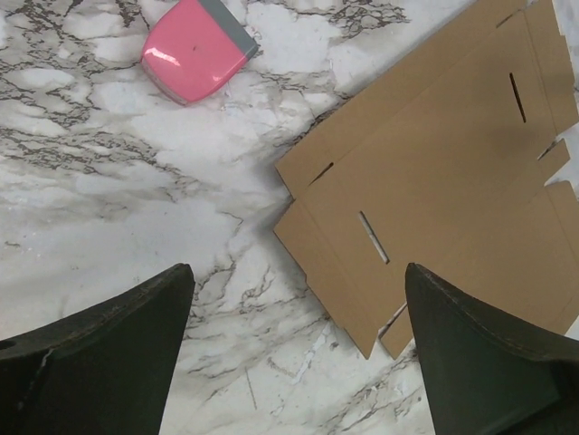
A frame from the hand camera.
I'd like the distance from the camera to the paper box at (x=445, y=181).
About 31.4 centimetres.
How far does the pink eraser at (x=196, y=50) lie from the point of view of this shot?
About 20.4 centimetres.
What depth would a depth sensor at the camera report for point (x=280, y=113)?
About 24.9 centimetres.
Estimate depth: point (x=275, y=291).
About 25.9 centimetres.
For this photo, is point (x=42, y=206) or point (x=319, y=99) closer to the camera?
Point (x=42, y=206).
